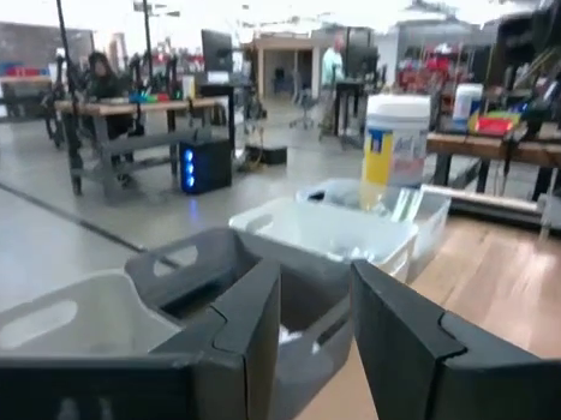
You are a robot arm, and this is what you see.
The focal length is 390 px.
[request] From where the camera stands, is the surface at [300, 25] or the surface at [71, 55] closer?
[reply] surface at [71, 55]
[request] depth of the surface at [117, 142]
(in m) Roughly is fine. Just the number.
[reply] 3.2
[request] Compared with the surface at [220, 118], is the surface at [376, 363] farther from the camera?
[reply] No.
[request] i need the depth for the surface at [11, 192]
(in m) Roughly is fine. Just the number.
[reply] 3.7
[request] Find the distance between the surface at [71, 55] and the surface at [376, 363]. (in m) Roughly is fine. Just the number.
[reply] 4.3
